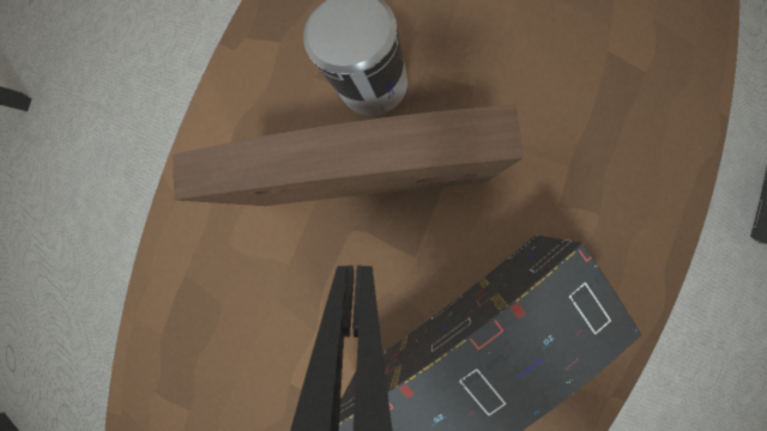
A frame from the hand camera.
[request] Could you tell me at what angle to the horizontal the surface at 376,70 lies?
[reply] 89 degrees
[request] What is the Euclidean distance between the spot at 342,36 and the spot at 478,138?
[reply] 4.7 in
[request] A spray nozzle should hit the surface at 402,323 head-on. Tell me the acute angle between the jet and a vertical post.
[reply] 0 degrees
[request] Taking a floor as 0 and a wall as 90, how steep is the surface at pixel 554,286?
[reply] 0 degrees
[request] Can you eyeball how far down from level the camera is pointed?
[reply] 83 degrees
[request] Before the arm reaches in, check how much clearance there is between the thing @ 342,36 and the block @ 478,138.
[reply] 1.7 in
